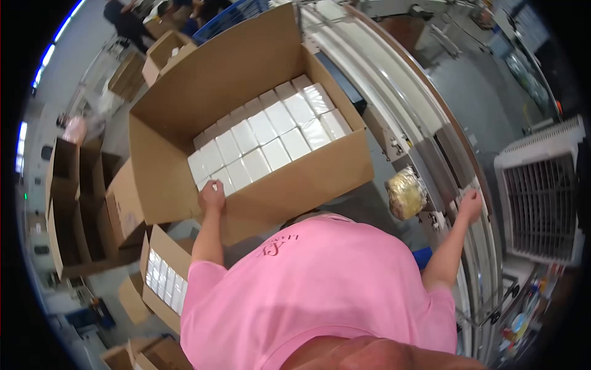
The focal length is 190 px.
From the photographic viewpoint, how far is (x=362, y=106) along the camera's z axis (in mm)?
571

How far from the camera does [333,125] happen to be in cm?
60.7

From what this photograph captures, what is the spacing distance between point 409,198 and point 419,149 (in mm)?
160

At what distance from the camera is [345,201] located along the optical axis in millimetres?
1124

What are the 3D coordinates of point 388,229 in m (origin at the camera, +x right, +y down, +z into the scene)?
(0.544, 0.281, 1.097)

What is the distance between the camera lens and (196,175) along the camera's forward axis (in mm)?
633

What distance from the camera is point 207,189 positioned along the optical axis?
486mm

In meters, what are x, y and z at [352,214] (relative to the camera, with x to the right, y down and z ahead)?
(0.292, 0.175, 1.100)

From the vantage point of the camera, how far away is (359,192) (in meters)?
1.088

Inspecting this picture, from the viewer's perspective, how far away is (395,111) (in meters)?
0.498

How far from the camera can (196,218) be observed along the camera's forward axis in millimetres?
557

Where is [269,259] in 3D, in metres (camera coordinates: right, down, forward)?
(-0.045, 0.098, 0.234)

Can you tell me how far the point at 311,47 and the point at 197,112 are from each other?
50.7cm

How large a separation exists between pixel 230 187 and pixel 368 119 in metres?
0.526

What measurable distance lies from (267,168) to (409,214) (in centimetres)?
46.6

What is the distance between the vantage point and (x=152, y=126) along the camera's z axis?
1.606 feet
